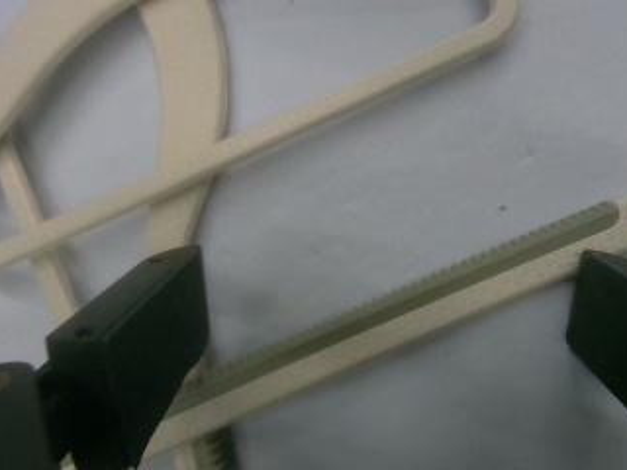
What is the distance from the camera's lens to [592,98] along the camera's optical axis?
97 mm

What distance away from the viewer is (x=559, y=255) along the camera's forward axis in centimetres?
9.6

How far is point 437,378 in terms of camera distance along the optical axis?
10.2 cm

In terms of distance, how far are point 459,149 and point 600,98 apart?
0.116 feet

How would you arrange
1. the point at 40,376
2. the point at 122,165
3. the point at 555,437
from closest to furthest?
the point at 40,376 < the point at 555,437 < the point at 122,165

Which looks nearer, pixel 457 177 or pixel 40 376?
pixel 40 376

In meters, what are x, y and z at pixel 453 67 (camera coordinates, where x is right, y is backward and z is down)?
(0.035, -0.104, -0.042)

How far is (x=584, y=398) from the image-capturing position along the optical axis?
9.3 centimetres

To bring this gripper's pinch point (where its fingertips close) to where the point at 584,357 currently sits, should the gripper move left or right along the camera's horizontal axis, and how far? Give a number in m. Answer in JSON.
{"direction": "right", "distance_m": 0.035}

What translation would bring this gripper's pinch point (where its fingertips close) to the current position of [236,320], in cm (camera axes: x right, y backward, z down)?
(-3.8, -0.2, 1.4)

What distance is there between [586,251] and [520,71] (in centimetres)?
4.7

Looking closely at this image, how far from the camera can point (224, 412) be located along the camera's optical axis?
0.109 m

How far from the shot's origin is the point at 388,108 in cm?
10.7

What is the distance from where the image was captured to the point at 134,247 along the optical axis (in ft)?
0.356

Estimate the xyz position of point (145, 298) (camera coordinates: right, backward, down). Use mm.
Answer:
(-27, -72, 10)

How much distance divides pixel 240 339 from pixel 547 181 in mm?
87

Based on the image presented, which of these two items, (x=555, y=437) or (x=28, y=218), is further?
(x=28, y=218)

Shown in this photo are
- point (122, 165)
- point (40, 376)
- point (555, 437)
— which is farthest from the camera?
point (122, 165)

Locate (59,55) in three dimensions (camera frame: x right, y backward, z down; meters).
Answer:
(-0.062, -0.109, -0.044)

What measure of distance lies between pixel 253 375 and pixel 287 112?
2.65 inches

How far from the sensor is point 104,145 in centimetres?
12.2

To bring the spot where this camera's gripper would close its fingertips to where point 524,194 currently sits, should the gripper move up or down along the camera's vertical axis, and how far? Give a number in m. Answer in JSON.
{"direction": "up", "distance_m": 0.018}

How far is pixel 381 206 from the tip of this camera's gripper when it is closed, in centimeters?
1.7

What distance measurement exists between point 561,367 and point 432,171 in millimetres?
56

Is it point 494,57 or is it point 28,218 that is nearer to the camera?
point 494,57

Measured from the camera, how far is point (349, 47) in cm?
10.9

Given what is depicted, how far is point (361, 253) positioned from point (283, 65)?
5.3cm
